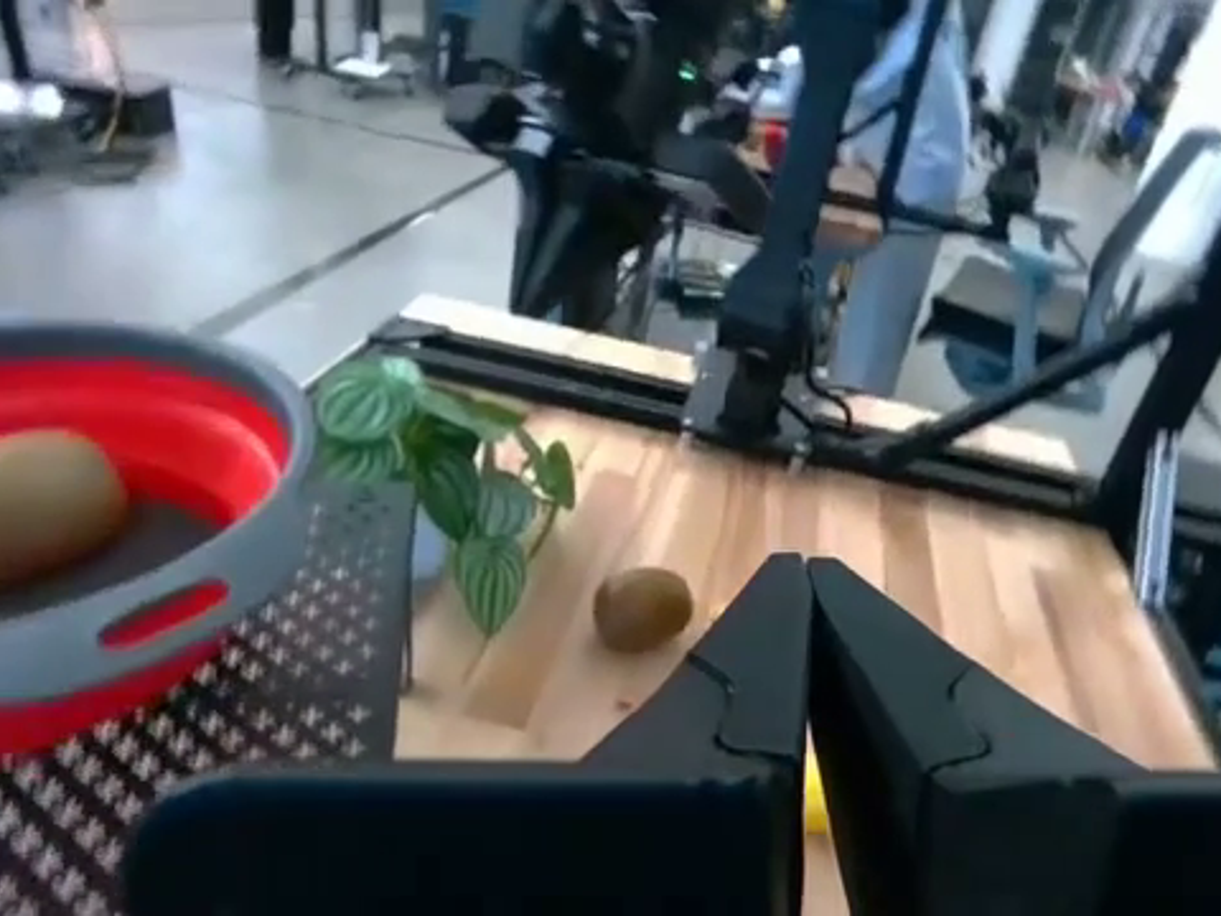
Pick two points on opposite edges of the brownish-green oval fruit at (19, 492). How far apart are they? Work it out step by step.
True size: about 5.6 cm
Edge pixels: (19, 433), (19, 581)
Size in the image = 581 - 433 = 148 px
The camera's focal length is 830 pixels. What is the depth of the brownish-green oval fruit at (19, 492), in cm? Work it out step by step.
Depth = focal length * true size / size in the image = 830 * 5.6 / 148 = 31.4 cm
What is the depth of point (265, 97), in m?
4.702
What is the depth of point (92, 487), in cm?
32.0
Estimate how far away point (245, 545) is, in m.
0.247
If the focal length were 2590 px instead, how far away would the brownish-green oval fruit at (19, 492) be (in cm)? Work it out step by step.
Depth = focal length * true size / size in the image = 2590 * 5.6 / 148 = 98.0 cm
